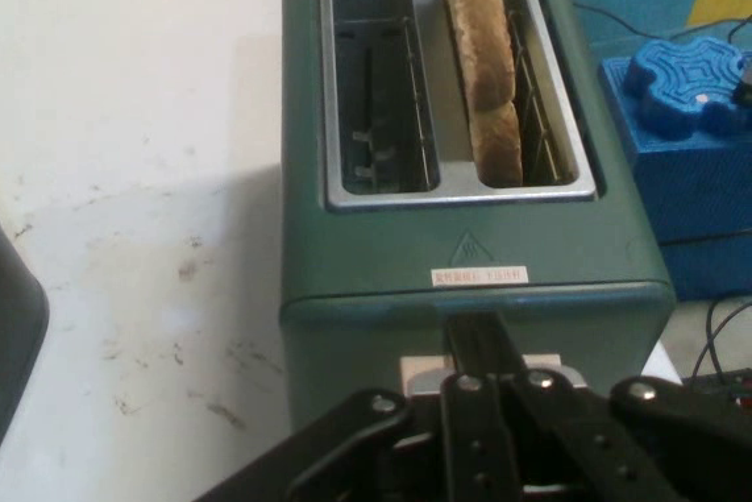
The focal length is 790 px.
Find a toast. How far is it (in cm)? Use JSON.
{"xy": [486, 54], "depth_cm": 25.8}
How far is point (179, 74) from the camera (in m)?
0.560
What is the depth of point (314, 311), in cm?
25.0
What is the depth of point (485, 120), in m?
0.275
